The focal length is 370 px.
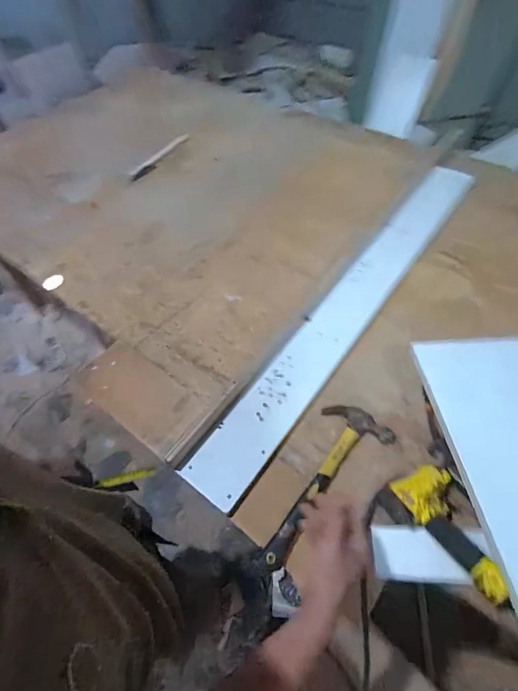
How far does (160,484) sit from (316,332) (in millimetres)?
1020

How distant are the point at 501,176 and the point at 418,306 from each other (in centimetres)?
62.4

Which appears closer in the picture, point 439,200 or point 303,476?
point 303,476

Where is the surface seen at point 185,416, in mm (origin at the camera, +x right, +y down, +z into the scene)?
(-151, 145, 746)

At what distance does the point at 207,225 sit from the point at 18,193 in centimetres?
68.4

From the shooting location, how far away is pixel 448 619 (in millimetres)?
1016

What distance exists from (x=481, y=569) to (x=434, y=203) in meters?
0.994

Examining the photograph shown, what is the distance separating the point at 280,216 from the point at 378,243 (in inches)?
11.47

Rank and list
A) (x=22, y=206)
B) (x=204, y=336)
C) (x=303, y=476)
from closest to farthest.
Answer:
(x=303, y=476) < (x=204, y=336) < (x=22, y=206)

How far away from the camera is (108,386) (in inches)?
31.26

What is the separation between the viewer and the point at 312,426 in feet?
2.354

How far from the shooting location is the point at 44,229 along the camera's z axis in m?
1.215

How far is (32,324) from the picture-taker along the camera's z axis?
1980 mm

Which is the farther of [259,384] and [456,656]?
[456,656]

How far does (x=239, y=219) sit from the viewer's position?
1.125 metres

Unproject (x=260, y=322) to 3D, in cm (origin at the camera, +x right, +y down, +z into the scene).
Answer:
(0.3, -5.4, 88.5)

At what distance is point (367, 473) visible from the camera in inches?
27.96

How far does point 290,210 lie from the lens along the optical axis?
3.564 ft

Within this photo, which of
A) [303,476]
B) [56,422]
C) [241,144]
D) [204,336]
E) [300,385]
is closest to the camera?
[303,476]

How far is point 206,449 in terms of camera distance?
2.258ft

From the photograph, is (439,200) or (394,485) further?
(439,200)

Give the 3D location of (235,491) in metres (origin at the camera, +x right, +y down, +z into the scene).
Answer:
(-0.041, 0.258, 0.644)

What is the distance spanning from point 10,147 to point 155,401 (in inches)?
59.21
